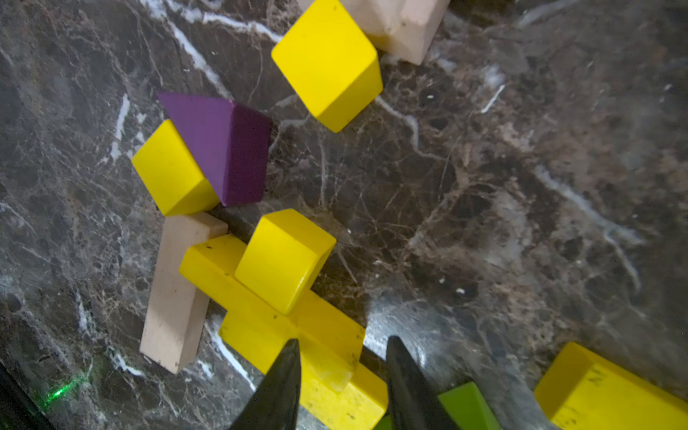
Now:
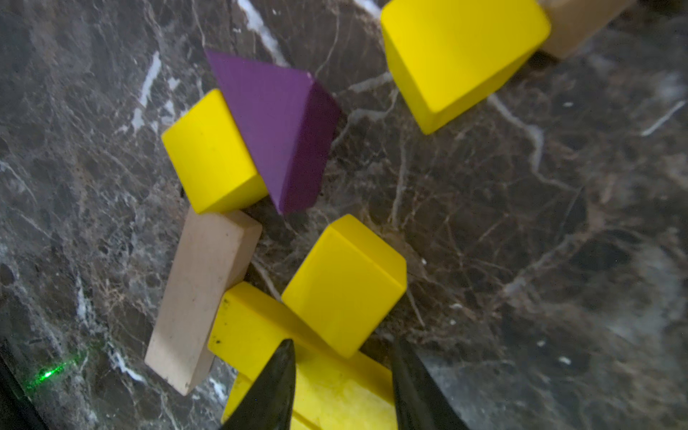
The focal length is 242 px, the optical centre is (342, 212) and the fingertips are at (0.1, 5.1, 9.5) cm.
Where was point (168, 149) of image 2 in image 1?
[137, 169]
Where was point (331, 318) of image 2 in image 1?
[271, 287]
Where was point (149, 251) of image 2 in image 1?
[135, 259]
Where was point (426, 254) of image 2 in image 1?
[350, 225]
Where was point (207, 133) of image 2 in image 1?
[165, 152]
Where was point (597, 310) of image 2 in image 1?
[475, 247]
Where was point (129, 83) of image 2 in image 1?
[105, 122]
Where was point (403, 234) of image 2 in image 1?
[331, 212]
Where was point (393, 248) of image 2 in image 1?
[321, 225]
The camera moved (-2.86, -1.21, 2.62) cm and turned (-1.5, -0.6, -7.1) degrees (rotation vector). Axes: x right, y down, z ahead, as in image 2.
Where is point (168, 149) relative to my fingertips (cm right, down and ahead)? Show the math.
Match in image 1: (137, 169)
Lens distortion: small
With the camera's turn undone = (137, 169) rotated by (1.5, 0.6, 7.1) degrees = (147, 138)
Parallax in x = 147 - 168 = -21 px
Pixels from centre = 147 - 342 = -195 px
Depth = (focal length · move right - pixels from centre · move ahead) / parallax = (242 · (-2.86) - (-195) · 2.62) / (-21) = (-692.12 - (-510.9)) / (-21) = -181.22 / (-21) = 8.6 cm
Right of the camera = (x - centre x) · depth / focal length = (168 - 342) · 8.6 / 242 = -6.2 cm
Down from the camera = (y - centre y) · depth / focal length = (149 - 212) · 8.6 / 242 = -2.2 cm
Offset = (right, down, depth) - fingertips = (-6.2, -2.2, 8.6) - (0.1, 5.1, 9.5) = (-6.3, -7.3, -0.9) cm
Between the fingers? no
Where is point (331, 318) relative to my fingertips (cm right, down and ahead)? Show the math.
Match in image 1: (271, 287)
Lens distortion: small
With the camera's turn undone = (271, 287) rotated by (1.5, 0.6, 7.1) degrees = (266, 271)
Parallax in x = 266 - 331 = -65 px
Pixels from centre = 266 - 342 = -76 px
Depth = (focal length · move right - pixels from centre · move ahead) / parallax = (242 · (-2.86) - (-76) · 2.62) / (-65) = (-692.12 - (-199.12)) / (-65) = -493 / (-65) = 7.6 cm
Right of the camera ≈ -0.3 cm
Down from the camera ≈ 3.1 cm
Offset = (right, down, depth) - fingertips = (-0.3, 3.1, 7.6) - (0.1, 5.1, 9.5) = (-0.4, -2.0, -1.9) cm
Between the fingers? no
